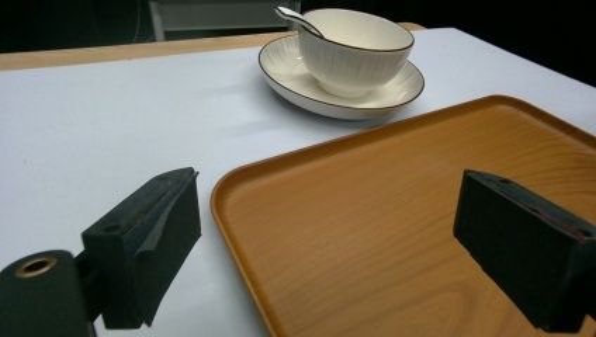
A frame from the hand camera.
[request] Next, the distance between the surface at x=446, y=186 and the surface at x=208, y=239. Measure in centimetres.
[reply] Somewhere around 19.7cm.
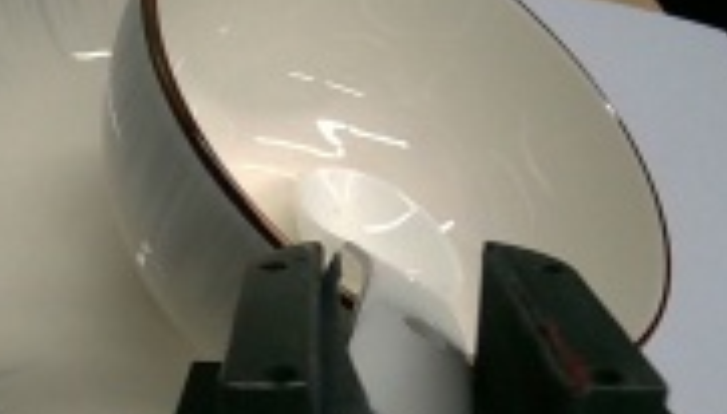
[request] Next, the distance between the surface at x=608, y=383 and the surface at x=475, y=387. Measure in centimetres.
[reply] Somewhere around 3.2cm.
